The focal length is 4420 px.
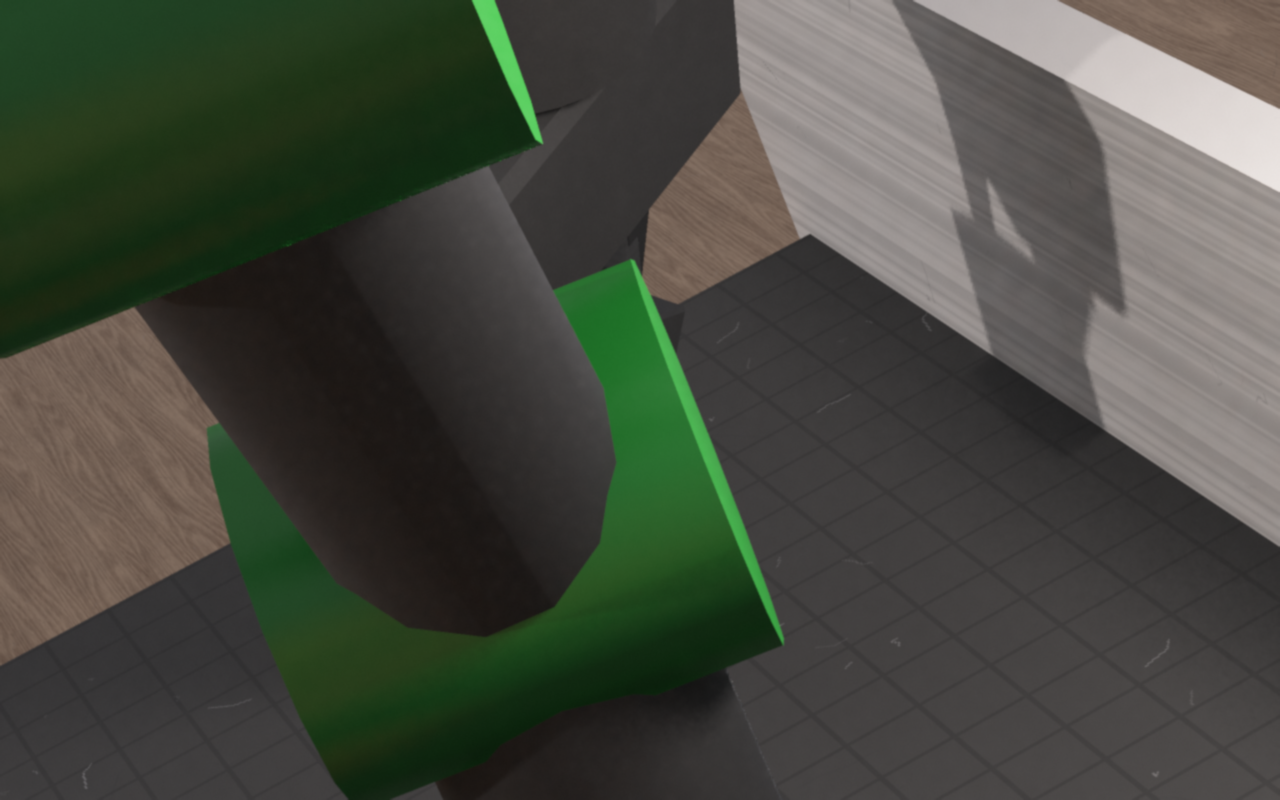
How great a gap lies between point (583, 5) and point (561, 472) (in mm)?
266

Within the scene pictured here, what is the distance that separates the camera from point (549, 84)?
3.031 feet

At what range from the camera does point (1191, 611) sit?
101.7cm

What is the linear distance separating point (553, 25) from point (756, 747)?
223 mm

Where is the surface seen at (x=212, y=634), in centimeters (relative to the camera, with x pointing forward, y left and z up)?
(118.6, 11.5, -6.3)

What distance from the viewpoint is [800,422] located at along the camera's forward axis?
1.169m

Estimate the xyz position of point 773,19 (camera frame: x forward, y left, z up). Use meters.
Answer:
(1.196, -0.036, 0.103)

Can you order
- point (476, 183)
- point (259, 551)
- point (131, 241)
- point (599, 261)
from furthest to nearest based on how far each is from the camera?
1. point (599, 261)
2. point (259, 551)
3. point (476, 183)
4. point (131, 241)

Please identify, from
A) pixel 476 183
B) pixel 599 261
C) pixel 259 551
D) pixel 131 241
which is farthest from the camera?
pixel 599 261

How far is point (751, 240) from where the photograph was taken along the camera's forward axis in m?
3.456

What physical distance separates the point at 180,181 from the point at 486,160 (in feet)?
0.133

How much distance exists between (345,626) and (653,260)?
9.194 feet

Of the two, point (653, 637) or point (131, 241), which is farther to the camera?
point (653, 637)

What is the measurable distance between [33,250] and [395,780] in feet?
0.647

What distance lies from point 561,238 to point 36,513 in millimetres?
2597

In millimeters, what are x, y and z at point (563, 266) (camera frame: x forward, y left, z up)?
(951, 16, 29)

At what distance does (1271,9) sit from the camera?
3477 mm

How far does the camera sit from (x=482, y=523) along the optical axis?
657mm

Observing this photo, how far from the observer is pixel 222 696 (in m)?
1.153

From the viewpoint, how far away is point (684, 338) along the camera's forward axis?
4.064 ft

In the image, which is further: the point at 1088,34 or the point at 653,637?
the point at 1088,34

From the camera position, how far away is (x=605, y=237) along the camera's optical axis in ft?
3.168
